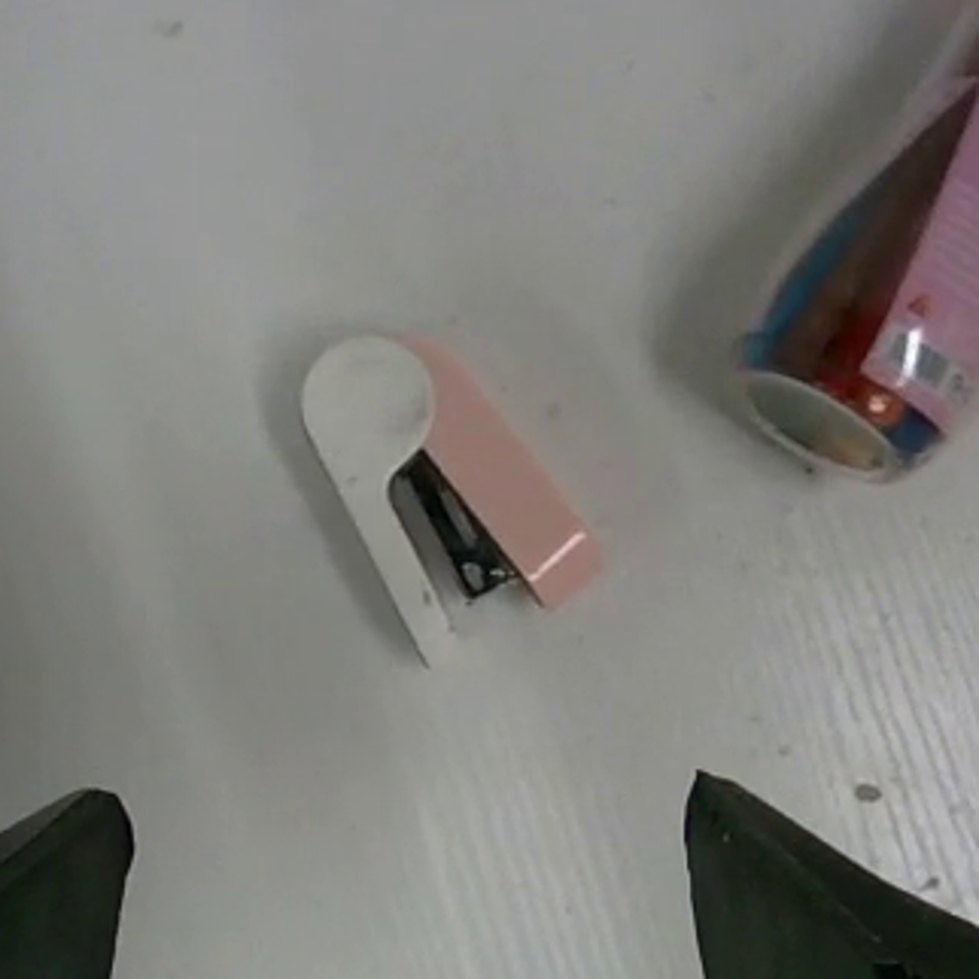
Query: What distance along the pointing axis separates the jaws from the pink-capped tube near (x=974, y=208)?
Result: 11.1 cm.
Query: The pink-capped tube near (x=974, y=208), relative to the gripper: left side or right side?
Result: Right.
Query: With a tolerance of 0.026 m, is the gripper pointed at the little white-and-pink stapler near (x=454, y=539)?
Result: No.
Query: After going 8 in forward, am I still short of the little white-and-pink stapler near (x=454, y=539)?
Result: No.
